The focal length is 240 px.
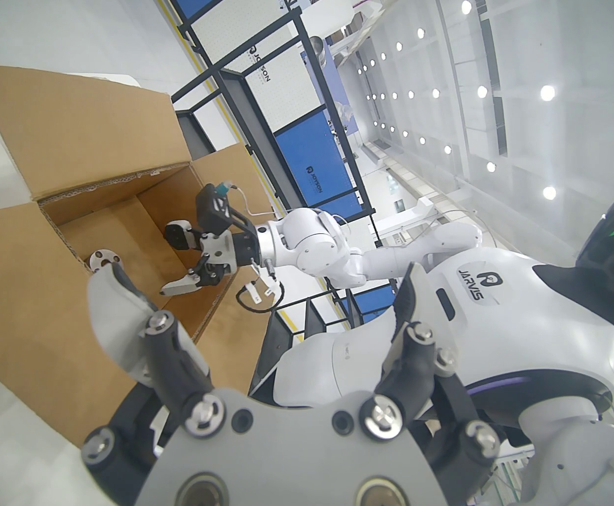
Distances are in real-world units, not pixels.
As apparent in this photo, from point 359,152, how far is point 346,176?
3.94 metres

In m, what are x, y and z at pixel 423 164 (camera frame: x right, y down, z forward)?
(3.028, -2.298, 6.229)

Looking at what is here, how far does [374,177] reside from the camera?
6.37m

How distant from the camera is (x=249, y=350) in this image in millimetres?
406

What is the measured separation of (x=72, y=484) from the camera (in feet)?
0.75

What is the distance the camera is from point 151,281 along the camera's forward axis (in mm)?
449

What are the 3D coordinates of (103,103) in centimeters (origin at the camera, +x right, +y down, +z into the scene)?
(-25.1, -18.6, 26.2)

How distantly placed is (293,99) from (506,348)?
10.089 ft

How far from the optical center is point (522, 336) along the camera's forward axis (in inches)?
12.28

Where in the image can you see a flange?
(105, 260)

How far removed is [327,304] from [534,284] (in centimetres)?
344.6

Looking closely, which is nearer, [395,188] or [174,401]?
[174,401]

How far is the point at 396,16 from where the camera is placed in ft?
15.54

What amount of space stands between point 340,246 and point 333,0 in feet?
17.36

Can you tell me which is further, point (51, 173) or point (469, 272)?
point (469, 272)

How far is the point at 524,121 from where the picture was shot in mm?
3862

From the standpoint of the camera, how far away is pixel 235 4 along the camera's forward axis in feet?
7.30
